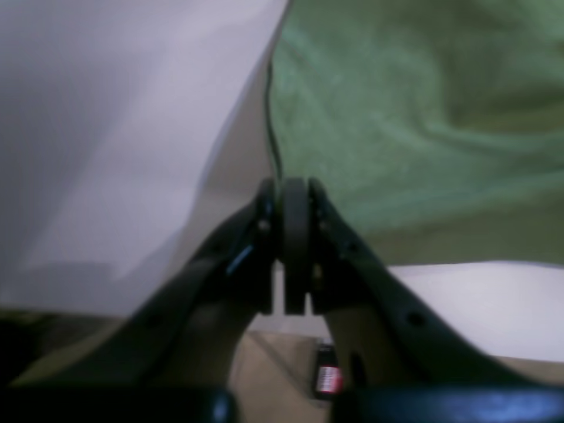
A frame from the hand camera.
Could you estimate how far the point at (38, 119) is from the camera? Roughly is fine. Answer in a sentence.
From where the picture was taken, the point at (38, 119) is about 17 cm away.
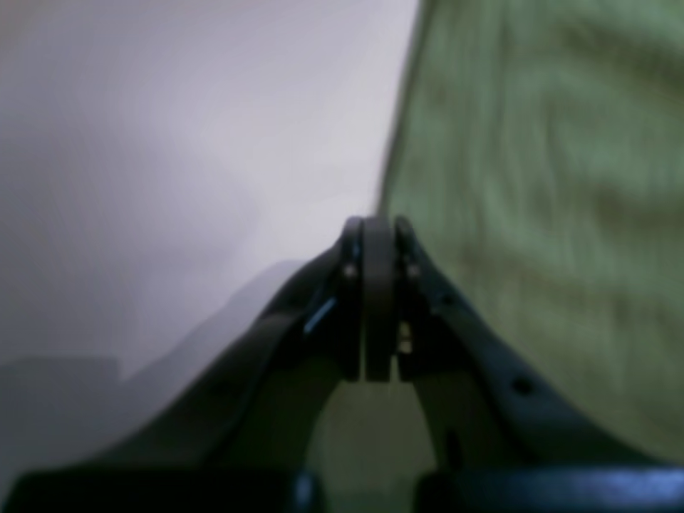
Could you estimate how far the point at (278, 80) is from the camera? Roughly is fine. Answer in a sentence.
From where the picture was taken, the point at (278, 80) is about 16 cm away.
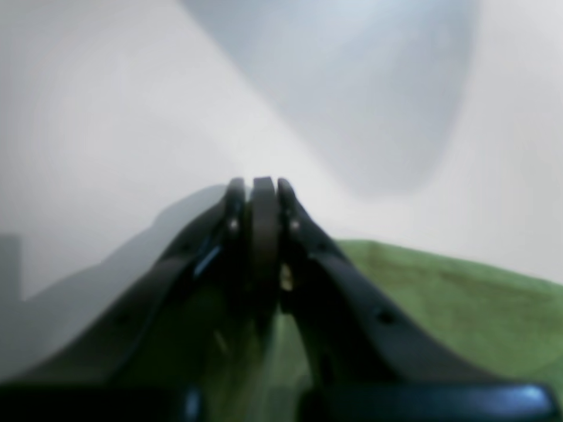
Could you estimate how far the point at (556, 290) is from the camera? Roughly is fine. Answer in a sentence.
From where the picture was taken, the point at (556, 290) is about 17 cm away.
